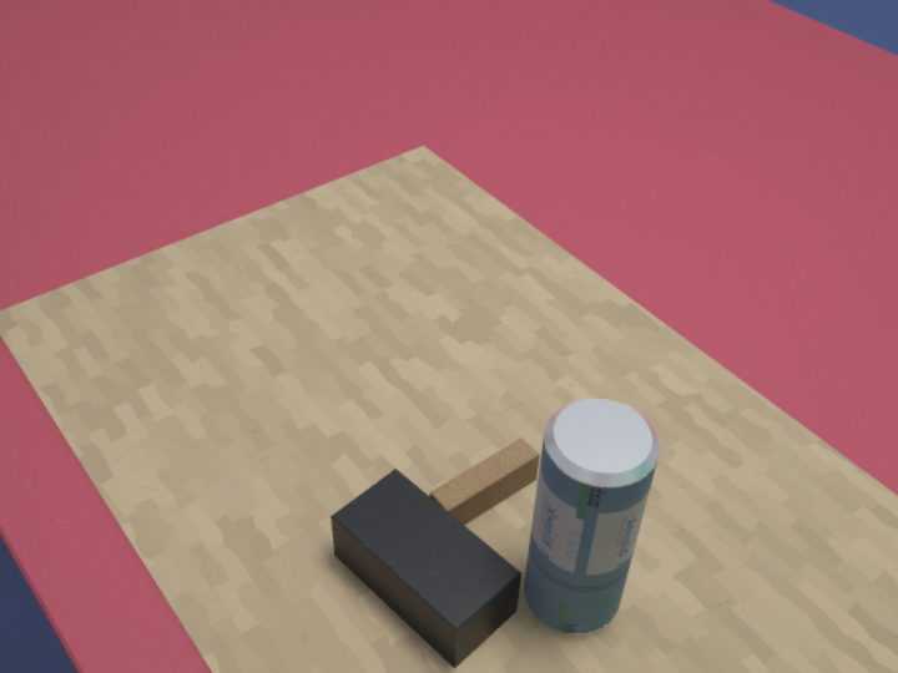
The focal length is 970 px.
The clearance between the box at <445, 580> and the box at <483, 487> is 0.7 centimeters.
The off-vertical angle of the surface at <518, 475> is 1 deg.
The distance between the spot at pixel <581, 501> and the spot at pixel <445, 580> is 9.8 centimeters.
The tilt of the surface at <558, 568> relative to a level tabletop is 90 deg.
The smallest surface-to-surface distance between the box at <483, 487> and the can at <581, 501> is 4.5 centimeters.
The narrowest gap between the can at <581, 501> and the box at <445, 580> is 0.6 centimeters.
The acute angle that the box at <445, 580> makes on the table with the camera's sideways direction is 45 deg.
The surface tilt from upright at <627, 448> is 90 deg.
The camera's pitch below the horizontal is 43 deg.
